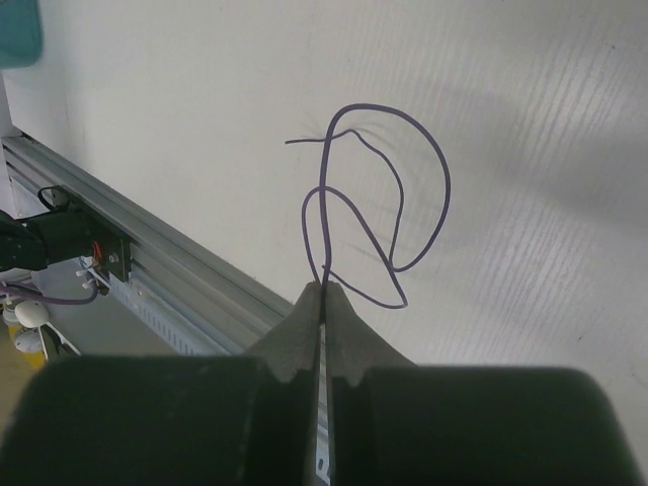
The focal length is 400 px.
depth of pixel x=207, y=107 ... 33.3 centimetres.
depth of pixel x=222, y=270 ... 38.6 centimetres.
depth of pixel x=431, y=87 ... 21.7 centimetres.
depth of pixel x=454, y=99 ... 21.2 centimetres.
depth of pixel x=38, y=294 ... 78.0 centimetres.
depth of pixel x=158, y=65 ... 35.8 centimetres.
